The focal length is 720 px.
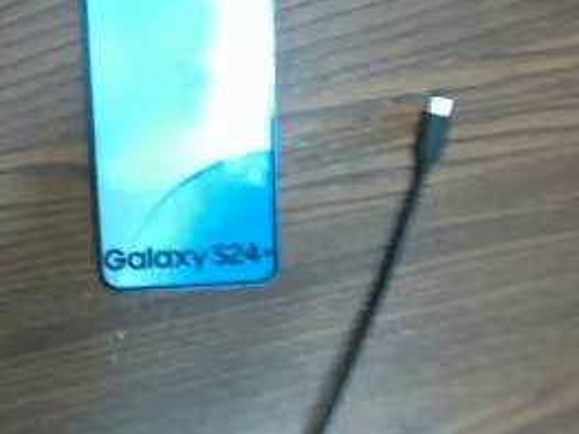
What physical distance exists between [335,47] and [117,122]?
0.097 meters

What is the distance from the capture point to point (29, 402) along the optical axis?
1.013ft

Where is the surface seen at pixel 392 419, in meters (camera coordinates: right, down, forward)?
(0.049, 0.096, 0.336)

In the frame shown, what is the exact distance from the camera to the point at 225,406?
323 millimetres

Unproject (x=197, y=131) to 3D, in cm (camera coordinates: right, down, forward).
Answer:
(-3.8, -3.5, 29.6)

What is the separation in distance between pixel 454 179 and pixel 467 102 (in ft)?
0.114

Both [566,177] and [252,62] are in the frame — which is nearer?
[252,62]

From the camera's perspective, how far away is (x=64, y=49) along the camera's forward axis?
29.1cm

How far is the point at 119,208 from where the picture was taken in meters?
0.295

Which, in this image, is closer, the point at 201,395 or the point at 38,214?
the point at 38,214

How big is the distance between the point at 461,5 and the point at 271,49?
0.285 ft

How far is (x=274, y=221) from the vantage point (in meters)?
0.306

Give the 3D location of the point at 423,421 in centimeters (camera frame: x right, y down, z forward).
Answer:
(6.4, 9.8, 33.9)

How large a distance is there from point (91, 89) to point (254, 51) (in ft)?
0.220

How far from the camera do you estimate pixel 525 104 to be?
1.064 feet

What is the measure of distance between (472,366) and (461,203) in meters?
0.079

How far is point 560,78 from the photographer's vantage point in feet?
1.067

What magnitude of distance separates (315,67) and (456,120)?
0.223 feet

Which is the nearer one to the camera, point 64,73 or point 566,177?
point 64,73

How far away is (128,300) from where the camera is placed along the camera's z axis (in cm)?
30.9

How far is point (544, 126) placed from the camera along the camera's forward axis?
1.074 ft
